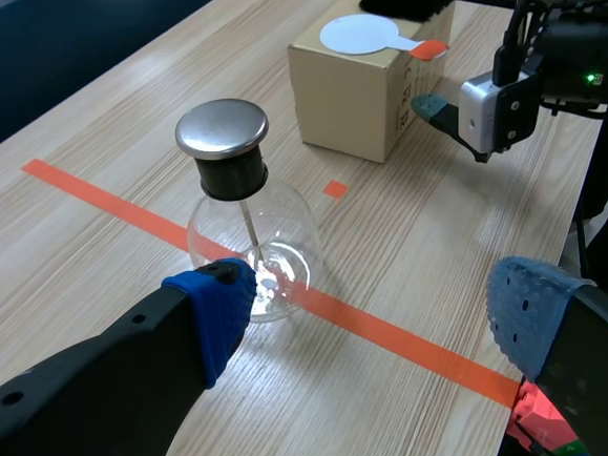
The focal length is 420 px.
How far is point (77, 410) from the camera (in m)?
0.07
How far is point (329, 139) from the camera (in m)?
0.42
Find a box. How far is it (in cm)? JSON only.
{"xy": [351, 98], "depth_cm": 36.7}
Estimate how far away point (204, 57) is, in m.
0.55
